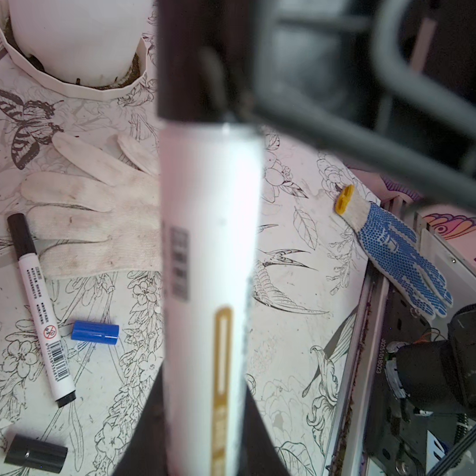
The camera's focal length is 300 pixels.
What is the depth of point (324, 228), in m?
0.419
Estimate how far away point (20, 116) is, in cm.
28.9
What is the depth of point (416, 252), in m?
0.478
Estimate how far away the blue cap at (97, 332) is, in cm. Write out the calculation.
True size ≈ 3.4 cm
Opposite edges: (72, 329), (118, 335)
Apparent size = √((118 − 72)² + (335 − 329)²) = 46 px
Depth = focal length × true size ÷ apparent size = 300 × 3.4 ÷ 46 = 22.2 cm
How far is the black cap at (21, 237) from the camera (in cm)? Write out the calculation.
True size ≈ 3.2 cm
Opposite edges: (14, 214), (26, 253)
Apparent size = √((26 − 14)² + (253 − 214)²) = 41 px
Depth = focal length × true size ÷ apparent size = 300 × 3.2 ÷ 41 = 23.4 cm
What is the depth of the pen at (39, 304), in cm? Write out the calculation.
True size ≈ 13.7 cm
Opposite edges: (15, 214), (67, 403)
Apparent size = √((67 − 15)² + (403 − 214)²) = 196 px
Depth = focal length × true size ÷ apparent size = 300 × 13.7 ÷ 196 = 21.0 cm
